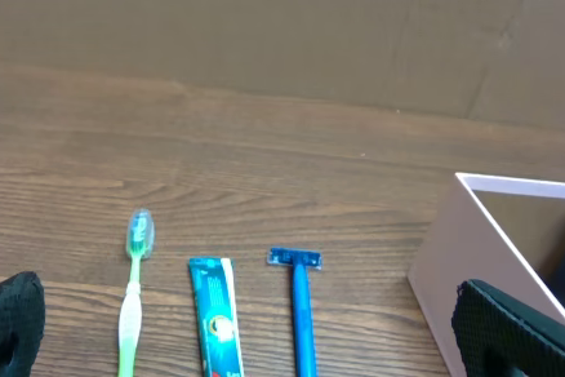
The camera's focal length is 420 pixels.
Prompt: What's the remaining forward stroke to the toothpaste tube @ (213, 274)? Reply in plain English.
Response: That'd be 0.159 m.

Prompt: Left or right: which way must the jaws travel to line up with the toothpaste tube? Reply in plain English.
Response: Hmm, left.

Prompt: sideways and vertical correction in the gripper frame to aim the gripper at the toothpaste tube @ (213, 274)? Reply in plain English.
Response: Move the gripper 0.028 m to the left and 0.143 m down.

